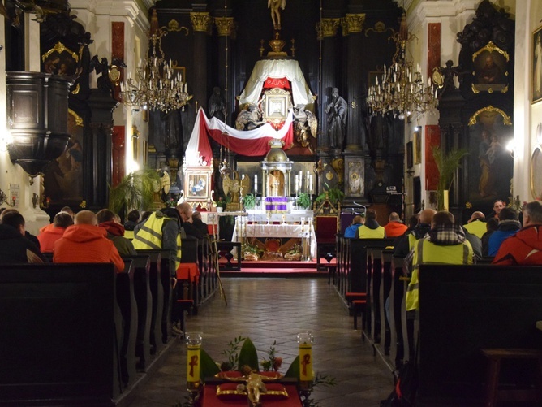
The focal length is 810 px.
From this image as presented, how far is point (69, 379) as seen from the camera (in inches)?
238

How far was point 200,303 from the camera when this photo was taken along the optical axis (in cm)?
1219

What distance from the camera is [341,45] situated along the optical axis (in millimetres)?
25357

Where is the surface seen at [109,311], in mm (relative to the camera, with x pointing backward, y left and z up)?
(-6044, 1205, -803)

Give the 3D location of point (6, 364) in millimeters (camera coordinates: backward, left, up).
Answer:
(-5994, 1955, -1185)

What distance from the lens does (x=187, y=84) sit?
81.2ft

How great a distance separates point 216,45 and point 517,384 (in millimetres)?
20715

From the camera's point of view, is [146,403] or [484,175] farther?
[484,175]

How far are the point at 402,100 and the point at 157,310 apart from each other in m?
12.0

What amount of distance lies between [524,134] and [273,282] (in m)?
5.70

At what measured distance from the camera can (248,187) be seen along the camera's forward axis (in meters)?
24.8

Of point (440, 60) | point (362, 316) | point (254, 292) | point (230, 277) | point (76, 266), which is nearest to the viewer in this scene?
point (76, 266)

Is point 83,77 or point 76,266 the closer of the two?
point 76,266

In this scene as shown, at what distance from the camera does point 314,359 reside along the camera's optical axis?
851 cm

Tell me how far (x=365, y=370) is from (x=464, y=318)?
203cm

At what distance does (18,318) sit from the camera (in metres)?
6.01

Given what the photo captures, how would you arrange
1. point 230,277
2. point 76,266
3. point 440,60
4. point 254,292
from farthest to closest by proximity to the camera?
point 440,60, point 230,277, point 254,292, point 76,266

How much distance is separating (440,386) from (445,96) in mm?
14257

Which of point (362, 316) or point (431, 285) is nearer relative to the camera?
point (431, 285)

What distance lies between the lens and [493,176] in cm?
1999

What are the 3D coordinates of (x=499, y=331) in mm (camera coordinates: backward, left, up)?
(-6213, -1748, -975)

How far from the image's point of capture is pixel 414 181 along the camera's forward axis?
2289 centimetres

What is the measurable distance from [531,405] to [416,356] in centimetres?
92
